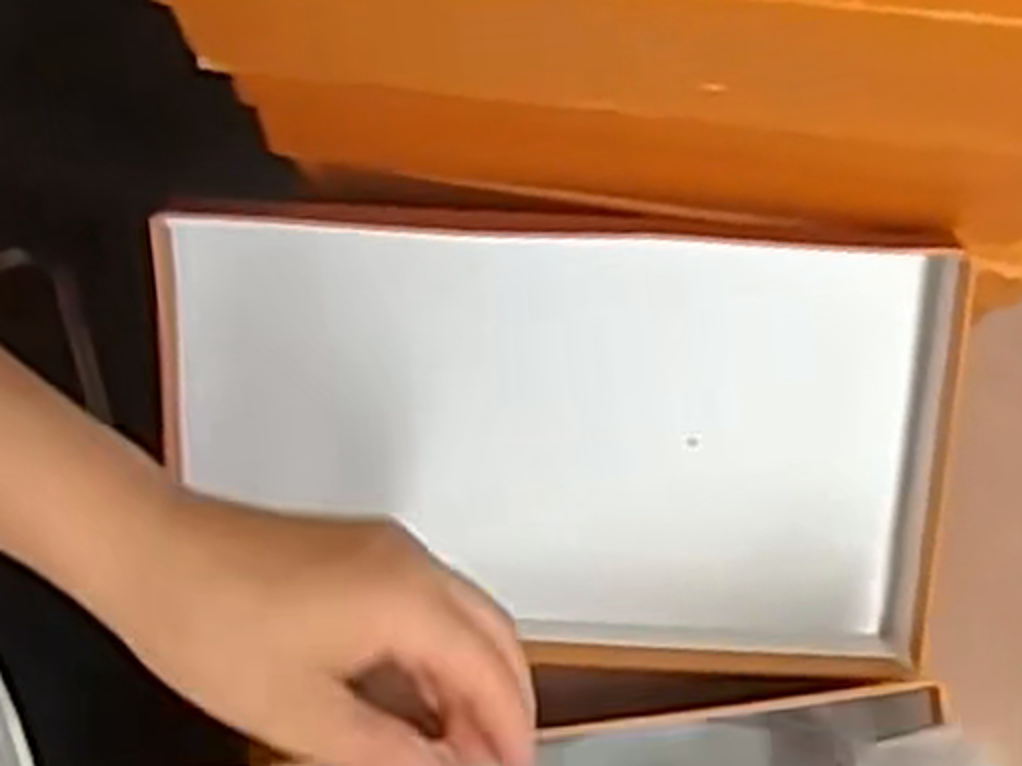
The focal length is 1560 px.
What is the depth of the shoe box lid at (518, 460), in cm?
59.1
